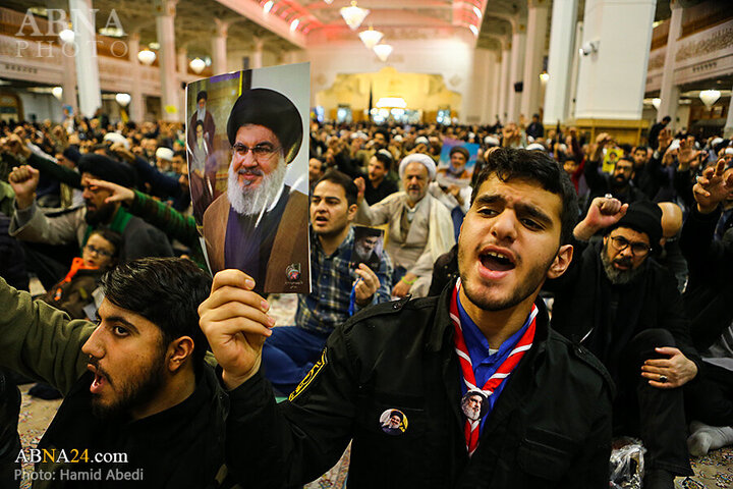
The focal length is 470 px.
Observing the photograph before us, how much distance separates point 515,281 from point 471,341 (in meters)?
0.21

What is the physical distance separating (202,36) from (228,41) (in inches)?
122

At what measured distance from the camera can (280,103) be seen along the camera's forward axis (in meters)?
0.90

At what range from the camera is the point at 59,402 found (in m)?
2.97

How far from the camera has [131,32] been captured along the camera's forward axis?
22.8 m

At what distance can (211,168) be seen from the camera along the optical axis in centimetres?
93

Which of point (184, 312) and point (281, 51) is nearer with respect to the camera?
point (184, 312)

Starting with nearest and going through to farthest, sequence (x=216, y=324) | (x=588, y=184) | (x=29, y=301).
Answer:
(x=216, y=324) < (x=29, y=301) < (x=588, y=184)

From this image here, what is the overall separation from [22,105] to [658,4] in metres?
26.4

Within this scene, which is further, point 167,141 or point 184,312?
point 167,141

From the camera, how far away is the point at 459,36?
3216 cm

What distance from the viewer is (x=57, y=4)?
14992mm

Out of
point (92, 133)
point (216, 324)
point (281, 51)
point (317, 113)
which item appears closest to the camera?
point (216, 324)

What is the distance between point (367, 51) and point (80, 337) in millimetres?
34978

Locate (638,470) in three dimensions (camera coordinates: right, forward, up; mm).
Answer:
(1253, 2168, -1037)

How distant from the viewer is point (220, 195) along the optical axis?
3.05 feet

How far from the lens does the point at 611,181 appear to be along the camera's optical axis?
492cm

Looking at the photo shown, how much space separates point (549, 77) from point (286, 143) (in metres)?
11.5

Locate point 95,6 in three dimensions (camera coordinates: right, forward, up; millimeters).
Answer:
(-10822, 18797, 9482)

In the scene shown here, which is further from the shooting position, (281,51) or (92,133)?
(281,51)

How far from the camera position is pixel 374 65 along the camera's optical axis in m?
33.5

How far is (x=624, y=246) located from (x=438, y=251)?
5.27 feet

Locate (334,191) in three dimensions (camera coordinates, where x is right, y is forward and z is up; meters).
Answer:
(-0.18, 2.67, 0.30)
